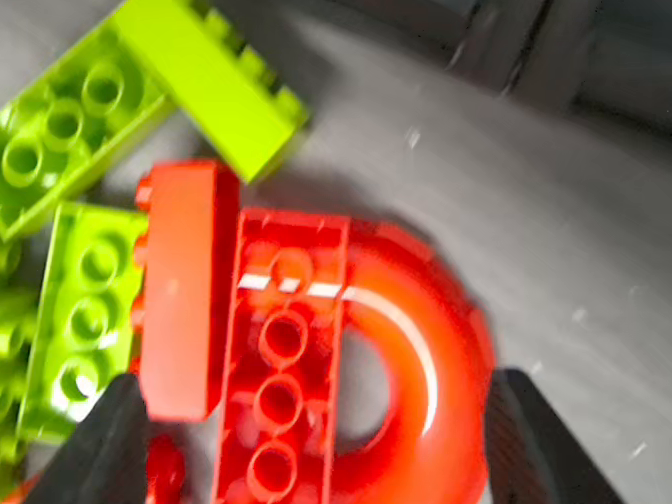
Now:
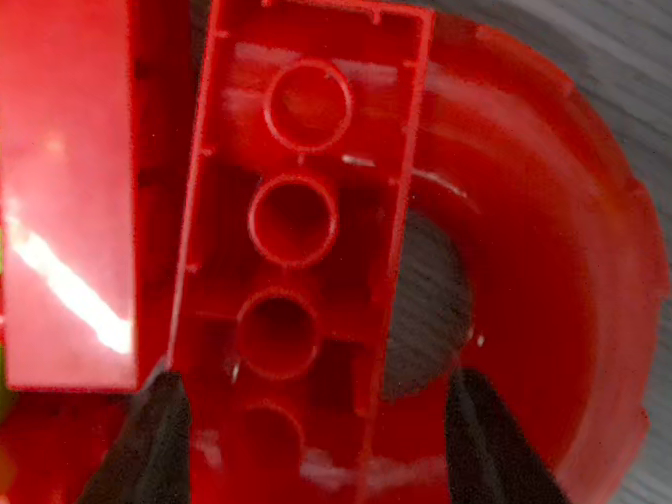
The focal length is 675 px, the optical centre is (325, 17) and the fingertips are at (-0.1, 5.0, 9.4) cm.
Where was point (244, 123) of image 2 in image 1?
[257, 283]
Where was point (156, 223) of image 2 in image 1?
[218, 336]
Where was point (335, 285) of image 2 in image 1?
[308, 379]
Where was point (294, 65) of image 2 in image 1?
[282, 253]
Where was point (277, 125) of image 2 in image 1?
[274, 285]
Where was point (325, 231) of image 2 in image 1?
[300, 345]
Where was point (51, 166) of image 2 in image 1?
[169, 300]
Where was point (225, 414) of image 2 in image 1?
[249, 453]
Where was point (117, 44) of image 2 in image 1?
[206, 239]
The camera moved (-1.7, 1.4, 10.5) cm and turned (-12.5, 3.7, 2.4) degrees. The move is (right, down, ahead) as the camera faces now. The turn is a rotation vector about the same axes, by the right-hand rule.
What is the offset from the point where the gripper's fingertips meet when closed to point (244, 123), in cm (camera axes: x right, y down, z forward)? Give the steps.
Match in image 1: (257, 283)
Lens distortion: small, but non-square pixels can throw off triangulation
Depth ≈ 10.2 cm
Right of the camera = (x - centre x) · depth / focal length = (244 - 325) · 10.2 / 675 = -1.2 cm
Down from the camera = (y - centre y) · depth / focal length = (123 - 17) · 10.2 / 675 = 1.6 cm
Offset = (right, down, depth) - fingertips = (-1.2, 1.6, 10.2) - (-0.1, 5.0, 9.4) = (-1.1, -3.4, 0.8) cm
Is that point where the fingertips would close? no
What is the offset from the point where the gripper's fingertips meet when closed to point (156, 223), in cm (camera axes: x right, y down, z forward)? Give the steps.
Match in image 1: (218, 336)
Lens distortion: small, but non-square pixels can throw off triangulation
Depth ≈ 9.8 cm
Right of the camera ≈ -2.5 cm
Down from the camera ≈ 2.8 cm
Offset = (right, down, depth) - fingertips = (-2.5, 2.8, 9.8) - (-0.1, 5.0, 9.4) = (-2.4, -2.2, 0.4) cm
Is that point where the fingertips would close? maybe
